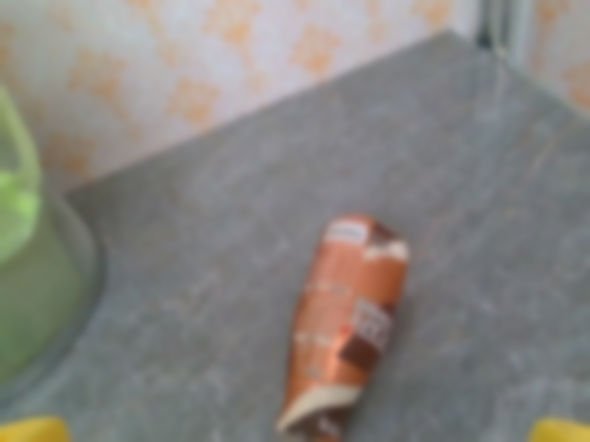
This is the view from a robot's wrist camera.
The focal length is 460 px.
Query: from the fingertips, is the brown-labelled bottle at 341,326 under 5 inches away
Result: No
